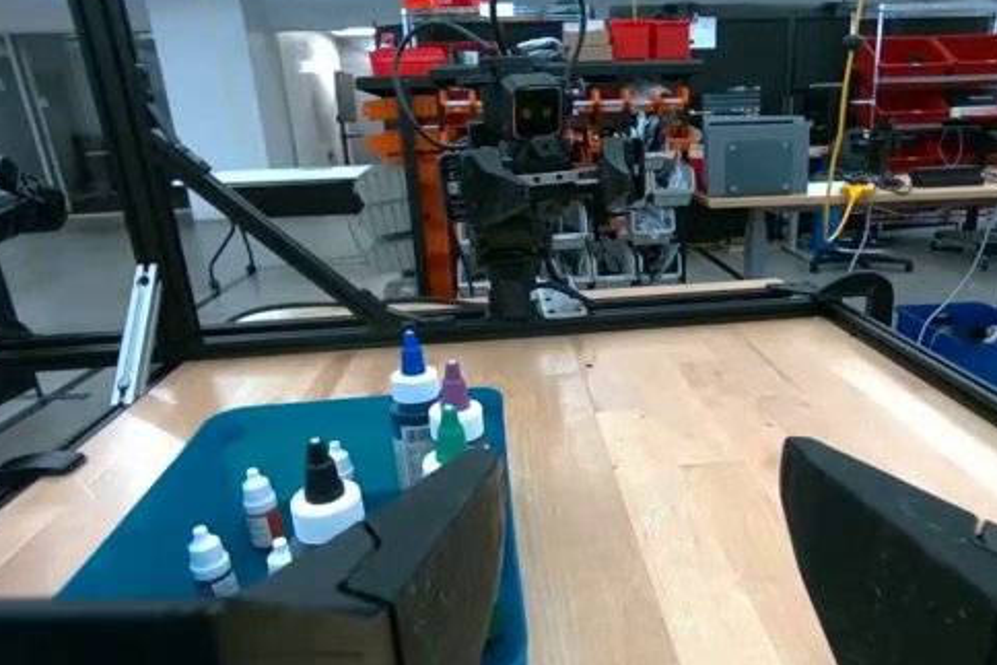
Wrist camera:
How far would my fingertips travel in a straight line to get to the bottle @ (x=211, y=561)?
Answer: 12.1 inches
How far does the purple cap @ (x=452, y=383) lie from the point of view of this shot?
Answer: 13.2 inches
The distance from the gripper fingertips to the black cap @ (x=324, y=488) is what?
Answer: 7.6 inches
The green cap @ (x=452, y=435) sits on which side of the fingers, left or right?
Answer: Left
how far left-right is the purple cap @ (x=452, y=383) relative to the hand
Answer: 3.0 inches left
